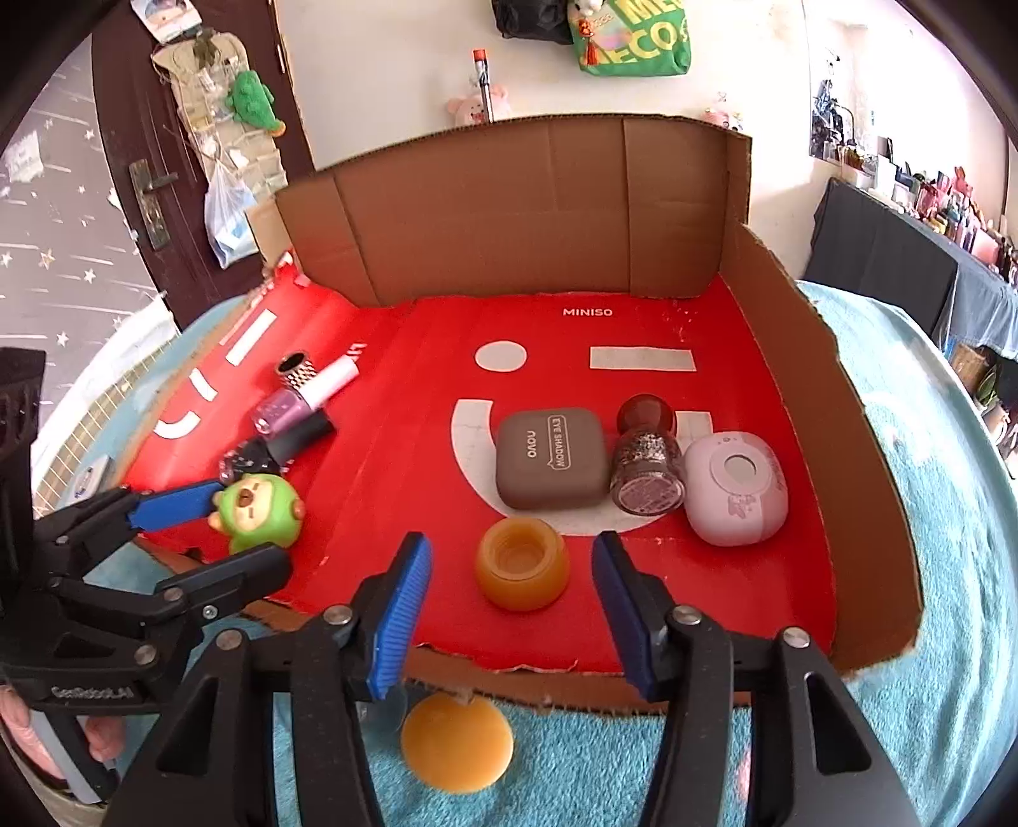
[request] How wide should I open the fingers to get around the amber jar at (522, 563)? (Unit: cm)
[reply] For the amber jar at (522, 563), the width is 3.5 cm.
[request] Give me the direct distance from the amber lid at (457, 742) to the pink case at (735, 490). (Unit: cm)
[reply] Measured in 3D, the distance from the amber lid at (457, 742) to the pink case at (735, 490) is 13.3 cm.
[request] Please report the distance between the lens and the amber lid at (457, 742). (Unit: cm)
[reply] The distance from the camera to the amber lid at (457, 742) is 9.7 cm.
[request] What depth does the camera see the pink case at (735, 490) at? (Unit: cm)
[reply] From the viewpoint of this photo, the pink case at (735, 490) is 13.1 cm away.
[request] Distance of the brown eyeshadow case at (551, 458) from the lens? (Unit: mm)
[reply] Looking through the camera, the brown eyeshadow case at (551, 458) is about 161 mm away.
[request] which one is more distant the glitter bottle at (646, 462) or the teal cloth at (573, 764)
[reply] Of the pair the glitter bottle at (646, 462) and the teal cloth at (573, 764), the one farther out is the glitter bottle.
